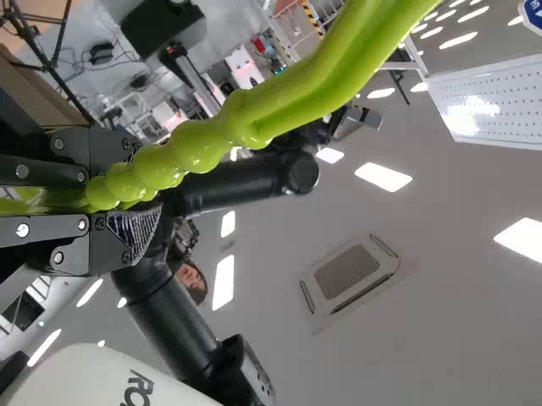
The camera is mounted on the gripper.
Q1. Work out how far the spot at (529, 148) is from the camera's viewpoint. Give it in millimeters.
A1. About 656 millimeters from the camera.

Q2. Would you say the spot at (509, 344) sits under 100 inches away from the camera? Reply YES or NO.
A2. YES.

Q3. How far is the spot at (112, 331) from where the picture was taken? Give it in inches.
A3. Approximately 173.6 inches.

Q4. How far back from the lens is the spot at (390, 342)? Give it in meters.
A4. It's roughly 2.227 meters from the lens.

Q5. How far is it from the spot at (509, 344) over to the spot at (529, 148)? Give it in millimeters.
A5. It's about 1671 millimeters.

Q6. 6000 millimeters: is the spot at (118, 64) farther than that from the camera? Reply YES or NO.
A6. NO.

